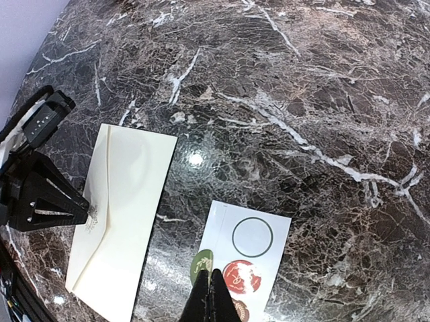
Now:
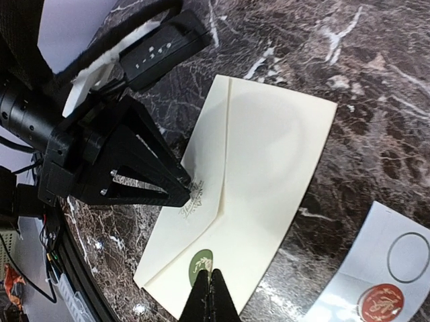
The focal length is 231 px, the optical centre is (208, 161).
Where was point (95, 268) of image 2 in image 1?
[46, 300]
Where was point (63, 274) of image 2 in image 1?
[24, 315]
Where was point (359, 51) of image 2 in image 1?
[193, 88]
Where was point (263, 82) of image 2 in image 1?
[128, 127]
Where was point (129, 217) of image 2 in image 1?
[60, 249]
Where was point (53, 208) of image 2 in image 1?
[5, 260]
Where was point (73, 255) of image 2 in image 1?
[28, 295]
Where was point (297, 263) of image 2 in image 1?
[170, 257]
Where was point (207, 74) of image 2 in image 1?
[94, 128]
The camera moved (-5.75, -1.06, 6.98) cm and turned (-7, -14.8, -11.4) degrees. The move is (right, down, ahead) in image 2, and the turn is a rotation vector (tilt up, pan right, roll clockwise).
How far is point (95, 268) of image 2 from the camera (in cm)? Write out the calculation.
Same point in image 1: (46, 300)
Lens distortion: too large to triangulate
Estimated depth ≈ 25.7 cm
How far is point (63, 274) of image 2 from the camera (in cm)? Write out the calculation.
Same point in image 1: (24, 315)
Lens distortion: too large to triangulate
Estimated depth ≈ 30.0 cm
